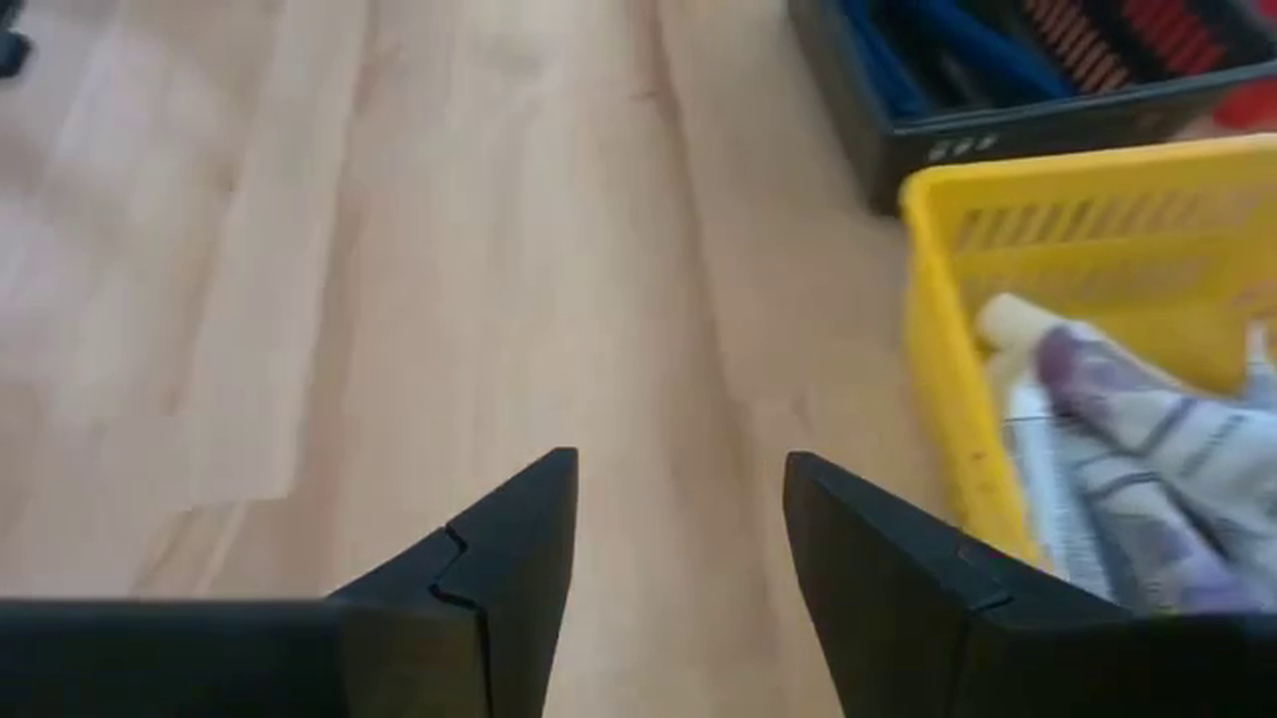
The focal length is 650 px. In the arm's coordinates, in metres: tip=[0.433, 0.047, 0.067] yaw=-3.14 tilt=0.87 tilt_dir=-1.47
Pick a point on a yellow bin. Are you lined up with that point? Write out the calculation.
Yellow bin: at (1124, 236)
Spot straight below the gripper: (705, 567)
Offset right in the image ≈ 0.118 m
Offset up in the image ≈ 0.078 m
Image right, in the arm's axes = (cos(yaw), sin(yaw)) = (cos(-3.14), sin(-3.14)) = (-1.000, -0.002)
Image up, in the arm's axes = (-sin(yaw), cos(yaw)) = (0.002, -1.000)
Move = offset right * image right + offset up * image up = 0.118 * (-1.000, -0.002) + 0.078 * (0.002, -1.000) = (-0.118, -0.078) m
New position = tip + move = (0.433, 0.047) + (-0.118, -0.078) = (0.315, -0.031) m
Length of the move = sqrt((-0.118)^2 + (-0.078)^2) = 0.141 m
Lined up (within 0.02 m)? 0.141 >= 0.02, so no
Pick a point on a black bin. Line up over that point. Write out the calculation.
Black bin: at (1132, 116)
Spot straight below the gripper: (705, 567)
Offset right in the image ≈ 0.125 m
Offset up in the image ≈ 0.110 m
Image right, in the arm's axes = (cos(yaw), sin(yaw)) = (cos(-3.14), sin(-3.14)) = (-1.000, -0.002)
Image up, in the arm's axes = (-sin(yaw), cos(yaw)) = (0.002, -1.000)
Move = offset right * image right + offset up * image up = 0.125 * (-1.000, -0.002) + 0.110 * (0.002, -1.000) = (-0.125, -0.110) m
New position = tip + move = (0.433, 0.047) + (-0.125, -0.110) = (0.308, -0.063) m
Length of the move = sqrt((-0.125)^2 + (-0.110)^2) = 0.167 m
Lined up before the move (within 0.02 m)? 0.167 >= 0.02, so no
